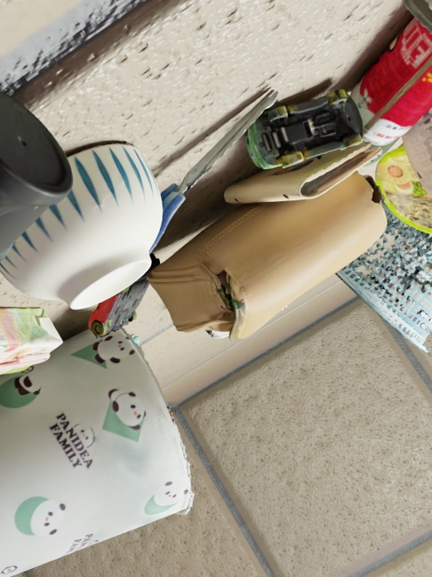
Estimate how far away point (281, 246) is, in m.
0.598
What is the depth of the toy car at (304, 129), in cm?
53.5
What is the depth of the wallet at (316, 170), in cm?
59.1
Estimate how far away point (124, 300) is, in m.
0.690
